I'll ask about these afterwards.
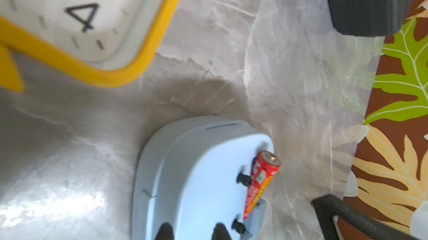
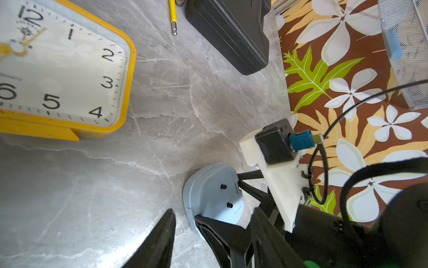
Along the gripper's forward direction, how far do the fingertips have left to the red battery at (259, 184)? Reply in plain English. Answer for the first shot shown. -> Roughly 5.1 centimeters.
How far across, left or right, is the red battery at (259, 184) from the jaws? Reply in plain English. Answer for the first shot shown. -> For the red battery at (259, 184): 4.2 centimeters to the right.
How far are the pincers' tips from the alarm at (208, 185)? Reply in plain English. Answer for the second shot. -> roughly 11.3 centimeters
